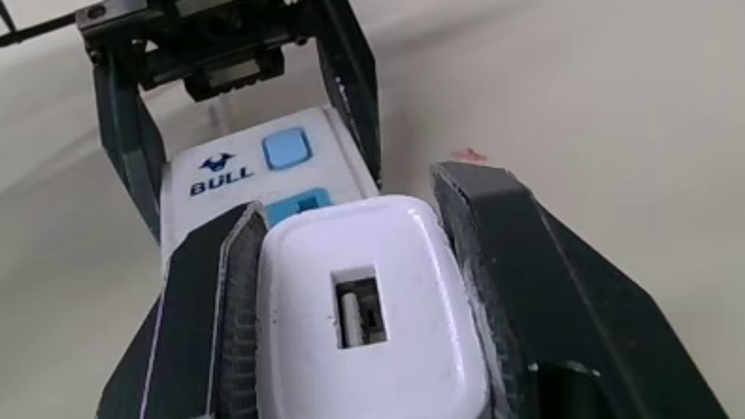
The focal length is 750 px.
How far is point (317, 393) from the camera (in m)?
0.07
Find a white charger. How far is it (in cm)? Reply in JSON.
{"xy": [370, 365], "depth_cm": 7.5}
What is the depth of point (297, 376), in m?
0.07
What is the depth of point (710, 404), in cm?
6.1
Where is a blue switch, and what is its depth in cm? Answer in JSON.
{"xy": [287, 148], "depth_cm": 20.6}
